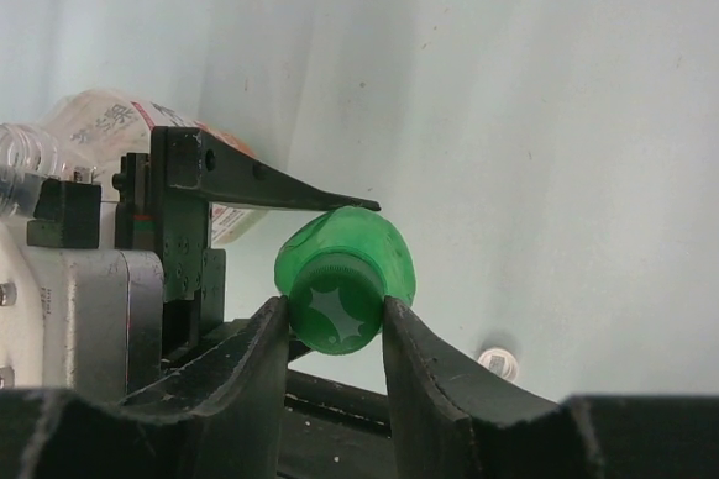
1. Is the green bottle aligned with the gripper to within 2 cm, going by the line the gripper points along? Format: JSON
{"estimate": true}
2. What displacement of the green cap at 337,294, in camera-frame left/right, up/down and forward/back, would make it coincide with the green bottle at 346,261? Report lengths in centimeters. A rough figure will do. Positive means right and up and forward. Format: JSON
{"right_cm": 0, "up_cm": 1, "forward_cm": 0}
